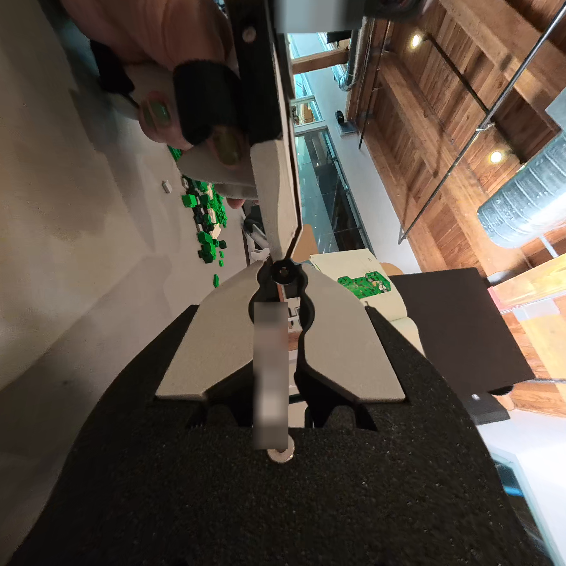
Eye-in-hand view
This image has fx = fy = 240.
Which has the lower depth value, the spot at pixel (15, 341) or the spot at pixel (244, 156)? Answer in a sentence.
Of the two, the spot at pixel (15, 341) and the spot at pixel (244, 156), the one nearest the camera is the spot at pixel (15, 341).

Which has the lower depth value, the spot at pixel (527, 390) or the spot at pixel (97, 157)? Answer in a sentence.
Of the two, the spot at pixel (527, 390) and the spot at pixel (97, 157), the one nearest the camera is the spot at pixel (97, 157).

Which has the lower depth value, the spot at pixel (462, 345) or the spot at pixel (208, 235)? Answer in a sentence.
Of the two, the spot at pixel (462, 345) and the spot at pixel (208, 235), the one nearest the camera is the spot at pixel (208, 235).

